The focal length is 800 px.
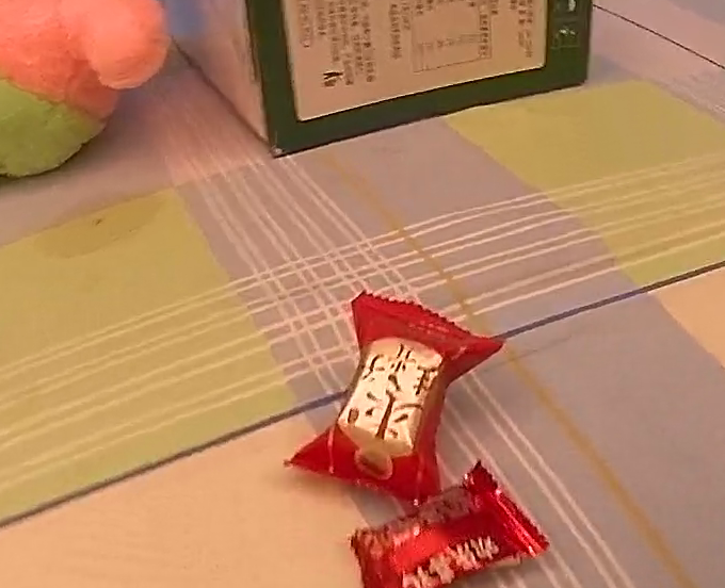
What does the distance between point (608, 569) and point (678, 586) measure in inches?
0.86

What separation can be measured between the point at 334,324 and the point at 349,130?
0.504 feet

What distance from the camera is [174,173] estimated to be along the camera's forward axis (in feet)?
1.357

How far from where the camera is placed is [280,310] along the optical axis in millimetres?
315

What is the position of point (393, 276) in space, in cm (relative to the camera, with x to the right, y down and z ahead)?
(1.3, -0.7, 32.7)

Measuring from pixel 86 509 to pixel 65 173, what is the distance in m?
0.243

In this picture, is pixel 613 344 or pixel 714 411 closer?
pixel 714 411

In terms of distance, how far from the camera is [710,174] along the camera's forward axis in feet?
1.260

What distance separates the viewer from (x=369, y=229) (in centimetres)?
35.6

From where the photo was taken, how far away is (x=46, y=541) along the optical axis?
23.7cm

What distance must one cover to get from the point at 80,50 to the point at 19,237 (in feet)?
0.327

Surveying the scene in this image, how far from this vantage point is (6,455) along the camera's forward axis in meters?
0.266

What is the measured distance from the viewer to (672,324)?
29.6 cm

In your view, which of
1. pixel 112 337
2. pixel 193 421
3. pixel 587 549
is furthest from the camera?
pixel 112 337

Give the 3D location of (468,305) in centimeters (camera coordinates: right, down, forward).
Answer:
(4.1, 0.4, 31.2)

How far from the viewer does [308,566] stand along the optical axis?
0.224m

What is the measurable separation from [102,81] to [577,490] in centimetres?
29.7

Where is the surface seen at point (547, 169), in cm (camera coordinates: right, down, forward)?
(9.1, -6.4, 39.0)

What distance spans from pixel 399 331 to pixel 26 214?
24.7 cm

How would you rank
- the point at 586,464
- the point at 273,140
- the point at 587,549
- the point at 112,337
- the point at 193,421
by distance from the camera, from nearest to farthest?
1. the point at 587,549
2. the point at 586,464
3. the point at 193,421
4. the point at 112,337
5. the point at 273,140

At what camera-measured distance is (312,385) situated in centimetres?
28.2

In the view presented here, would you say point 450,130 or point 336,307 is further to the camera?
point 450,130

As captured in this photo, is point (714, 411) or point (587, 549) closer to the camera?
point (587, 549)
